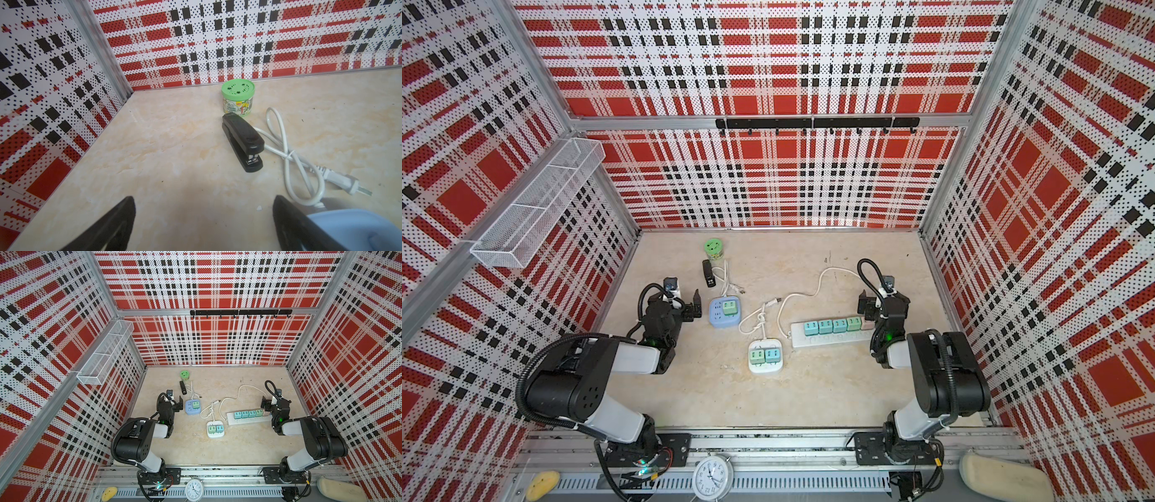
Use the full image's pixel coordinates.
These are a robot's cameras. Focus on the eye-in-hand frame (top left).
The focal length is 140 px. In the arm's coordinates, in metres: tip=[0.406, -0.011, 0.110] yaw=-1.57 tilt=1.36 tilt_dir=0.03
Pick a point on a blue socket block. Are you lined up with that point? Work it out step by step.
Blue socket block: pixel (352, 228)
Going straight down, the gripper lands at: (216, 248)
Error right in the image ≈ 0.129 m
Error up in the image ≈ 0.002 m
Image right, in the arm's axes = (cos(yaw), sin(yaw)) = (cos(-1.57), sin(-1.57)) = (0.001, -1.000)
Image up, in the arm's axes = (-sin(yaw), cos(yaw)) = (1.000, 0.001)
Move = error right * image right + error up * image up = 0.129 * (0.001, -1.000) + 0.002 * (1.000, 0.001) = (0.002, -0.129) m
Target = tip + move = (0.406, -0.011) + (0.002, -0.129) = (0.408, -0.140) m
Distance to move = sqrt(0.002^2 + (-0.129)^2) = 0.129 m
Lined up (within 0.02 m)? 0.129 >= 0.02, so no
